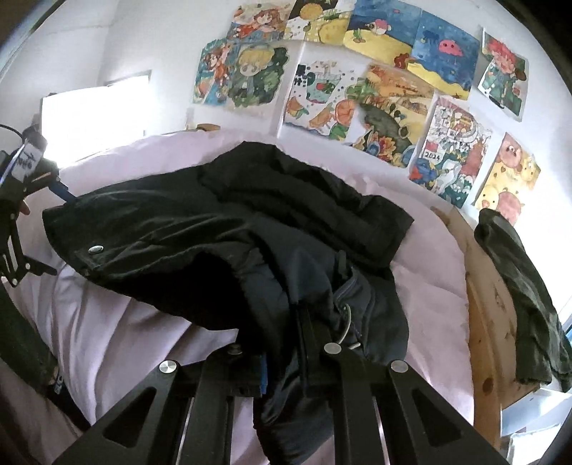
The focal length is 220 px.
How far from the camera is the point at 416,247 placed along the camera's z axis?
0.42m

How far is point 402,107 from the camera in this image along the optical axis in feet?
1.91

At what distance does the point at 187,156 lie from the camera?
496 mm

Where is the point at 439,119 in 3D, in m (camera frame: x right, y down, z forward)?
(0.568, -0.465, 0.539)

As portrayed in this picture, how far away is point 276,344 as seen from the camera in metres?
0.09

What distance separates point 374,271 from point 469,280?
0.939 feet

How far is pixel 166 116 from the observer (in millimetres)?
982

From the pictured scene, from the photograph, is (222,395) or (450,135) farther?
(450,135)

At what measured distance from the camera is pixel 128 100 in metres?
0.98

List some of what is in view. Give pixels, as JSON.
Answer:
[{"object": "pale pink bed quilt", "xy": [118, 333]}, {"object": "bulky black padded jacket", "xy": [222, 229]}]

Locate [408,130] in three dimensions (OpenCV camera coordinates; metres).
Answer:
(0.453, -0.426, 0.618)

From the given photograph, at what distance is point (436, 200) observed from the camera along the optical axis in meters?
0.69

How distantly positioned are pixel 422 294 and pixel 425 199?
1.879ft

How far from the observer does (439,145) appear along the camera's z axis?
58.9 cm

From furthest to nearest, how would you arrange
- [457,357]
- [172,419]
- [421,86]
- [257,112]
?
[257,112], [421,86], [457,357], [172,419]

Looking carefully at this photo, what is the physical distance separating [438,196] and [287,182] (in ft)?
2.11

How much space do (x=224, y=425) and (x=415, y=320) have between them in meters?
0.31
